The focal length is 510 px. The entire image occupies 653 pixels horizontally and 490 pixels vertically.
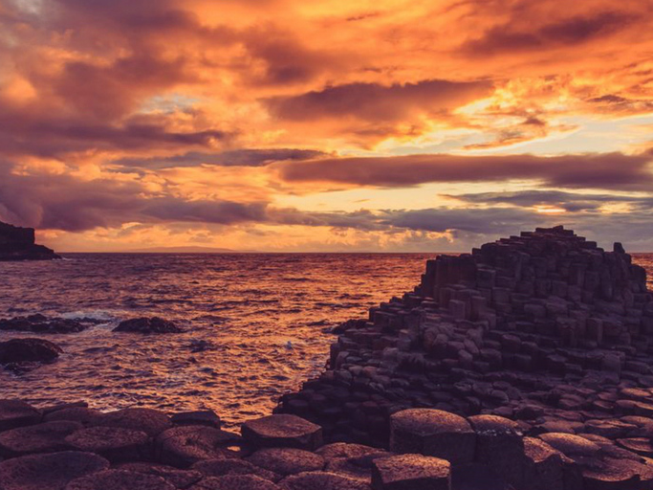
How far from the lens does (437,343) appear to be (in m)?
16.4

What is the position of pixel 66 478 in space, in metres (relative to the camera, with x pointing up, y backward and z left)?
(-3.09, -6.65, 3.44)

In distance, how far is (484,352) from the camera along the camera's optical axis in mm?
16574

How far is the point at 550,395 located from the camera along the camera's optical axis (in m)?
13.8

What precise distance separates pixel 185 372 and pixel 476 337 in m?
11.3

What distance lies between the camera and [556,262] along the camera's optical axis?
22.3 m

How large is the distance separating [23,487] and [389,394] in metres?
9.25

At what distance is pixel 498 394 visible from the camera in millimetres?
13652

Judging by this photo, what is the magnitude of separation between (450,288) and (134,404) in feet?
40.5

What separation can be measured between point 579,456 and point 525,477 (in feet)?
5.02

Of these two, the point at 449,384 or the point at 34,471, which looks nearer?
the point at 34,471

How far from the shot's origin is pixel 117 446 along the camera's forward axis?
7867 millimetres

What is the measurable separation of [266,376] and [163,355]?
21.0 ft

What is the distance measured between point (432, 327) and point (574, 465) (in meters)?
9.62

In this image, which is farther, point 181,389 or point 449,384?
point 181,389

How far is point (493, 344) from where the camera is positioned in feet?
56.6

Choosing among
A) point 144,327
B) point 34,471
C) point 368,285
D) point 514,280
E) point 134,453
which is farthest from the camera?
point 368,285

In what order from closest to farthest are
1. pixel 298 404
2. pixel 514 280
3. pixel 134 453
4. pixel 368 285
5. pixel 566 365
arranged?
pixel 134 453 < pixel 298 404 < pixel 566 365 < pixel 514 280 < pixel 368 285

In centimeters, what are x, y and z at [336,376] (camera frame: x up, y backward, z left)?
(-389, -1495, -28)

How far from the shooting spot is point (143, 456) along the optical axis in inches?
319

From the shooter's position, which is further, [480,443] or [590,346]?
[590,346]

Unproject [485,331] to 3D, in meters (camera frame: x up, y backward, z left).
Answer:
(-3.10, -18.16, -5.67)

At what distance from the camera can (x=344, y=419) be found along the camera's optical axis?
40.6 feet
